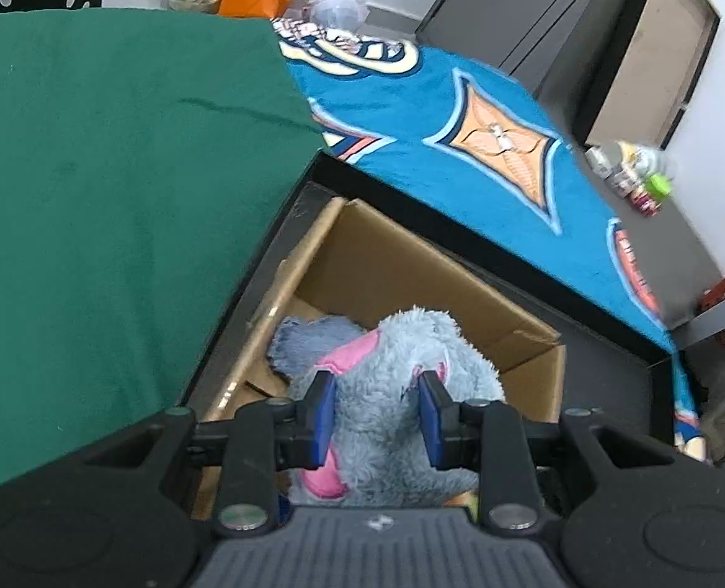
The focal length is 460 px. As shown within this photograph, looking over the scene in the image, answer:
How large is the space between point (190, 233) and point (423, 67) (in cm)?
38.8

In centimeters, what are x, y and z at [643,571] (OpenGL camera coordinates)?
(3.5, -3.6, -4.3)

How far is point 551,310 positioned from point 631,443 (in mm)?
347

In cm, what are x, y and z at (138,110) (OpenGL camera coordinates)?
(-18.8, 15.0, -32.9)

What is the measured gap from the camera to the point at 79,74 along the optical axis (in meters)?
0.32

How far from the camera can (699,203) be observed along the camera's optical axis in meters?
0.81

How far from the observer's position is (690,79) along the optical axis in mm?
749

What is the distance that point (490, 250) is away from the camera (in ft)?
1.22

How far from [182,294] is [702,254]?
948 millimetres

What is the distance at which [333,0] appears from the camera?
3.764 feet

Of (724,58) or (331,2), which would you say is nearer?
(724,58)

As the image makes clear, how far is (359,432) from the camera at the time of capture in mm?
141

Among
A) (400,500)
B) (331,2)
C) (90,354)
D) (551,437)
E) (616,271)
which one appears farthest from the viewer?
(331,2)

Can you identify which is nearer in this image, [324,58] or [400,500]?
[400,500]

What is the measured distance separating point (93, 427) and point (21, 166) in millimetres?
200

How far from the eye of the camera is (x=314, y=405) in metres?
0.11

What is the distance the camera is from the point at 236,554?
5.3cm
